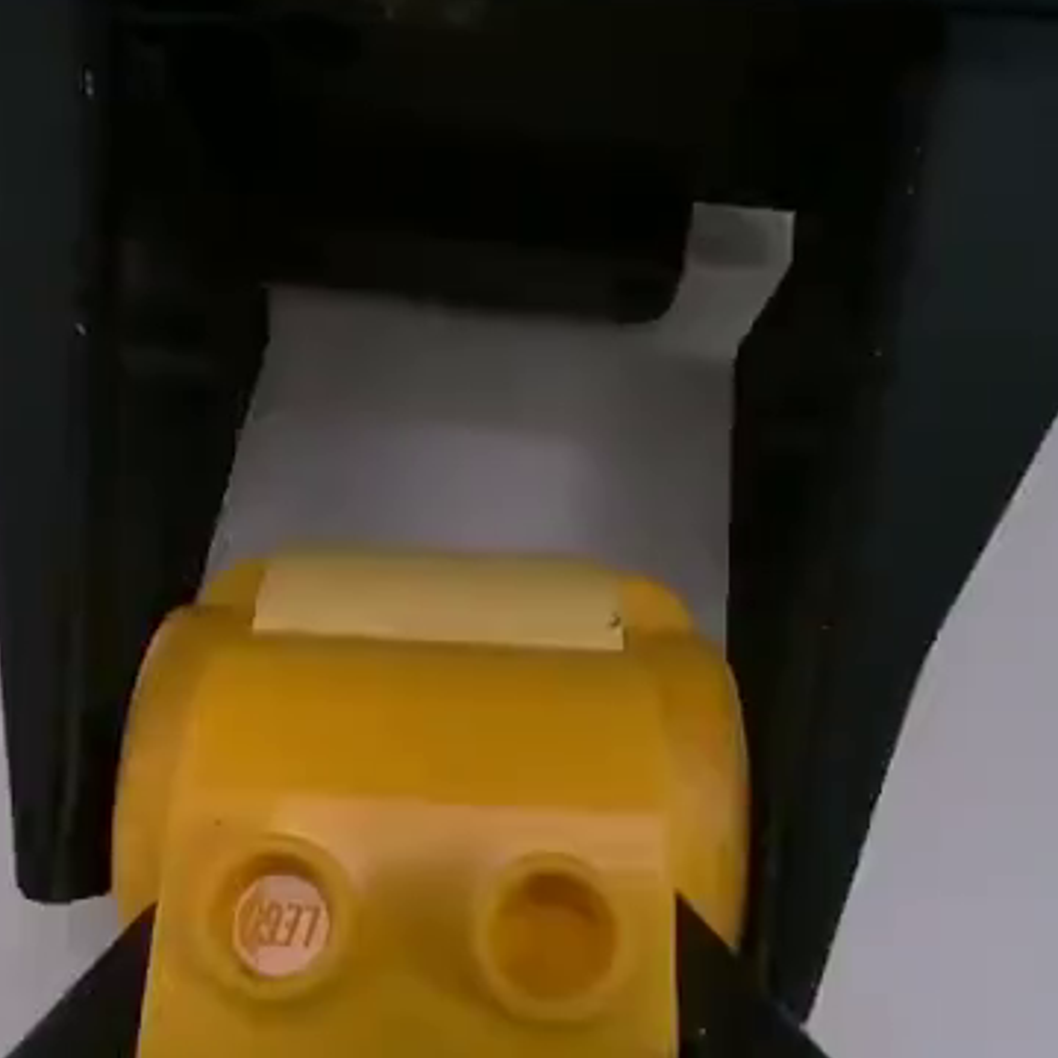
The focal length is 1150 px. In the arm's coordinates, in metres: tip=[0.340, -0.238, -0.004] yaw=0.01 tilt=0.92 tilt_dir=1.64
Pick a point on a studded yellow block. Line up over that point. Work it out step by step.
Studded yellow block: pixel (430, 786)
Going straight down, the gripper lands at: (407, 950)
Gap right in the picture ≈ 0.004 m
Gap up in the picture ≈ 0.008 m
Picture right, in the arm's axes = (cos(yaw), sin(yaw)) = (cos(0.01), sin(0.01)) = (1.000, 0.010)
Picture up, in the arm's axes = (-sin(yaw), cos(yaw)) = (-0.010, 1.000)
Move = gap right × picture right + gap up × picture up = 0.004 × (1.000, 0.010) + 0.008 × (-0.010, 1.000) = (0.004, 0.008) m
Target = tip + move = (0.340, -0.238) + (0.004, 0.008) = (0.344, -0.230) m
Distance to move = √(0.004² + 0.008²) = 0.009 m
Already lined up (within 0.02 m)? 0.009 < 0.02, so yes
